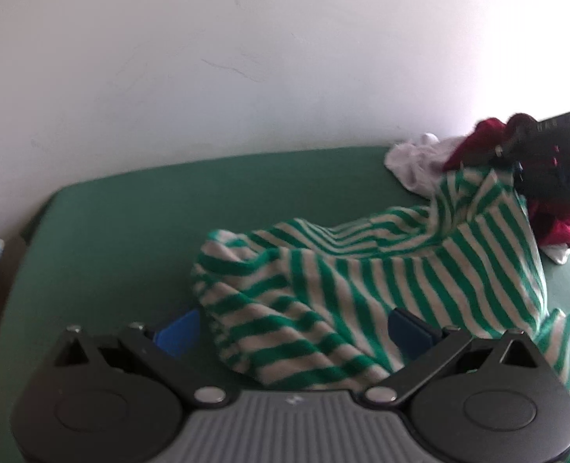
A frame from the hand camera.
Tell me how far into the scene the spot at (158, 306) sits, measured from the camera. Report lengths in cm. 19.7 centimeters.
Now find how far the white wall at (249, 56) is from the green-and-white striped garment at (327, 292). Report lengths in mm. 311 millimeters.
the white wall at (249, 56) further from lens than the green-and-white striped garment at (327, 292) Yes.
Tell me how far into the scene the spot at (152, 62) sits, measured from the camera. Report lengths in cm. 29.0 centimeters.
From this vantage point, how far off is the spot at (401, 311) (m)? 0.124 meters.
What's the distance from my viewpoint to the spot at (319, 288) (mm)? 174 millimeters.
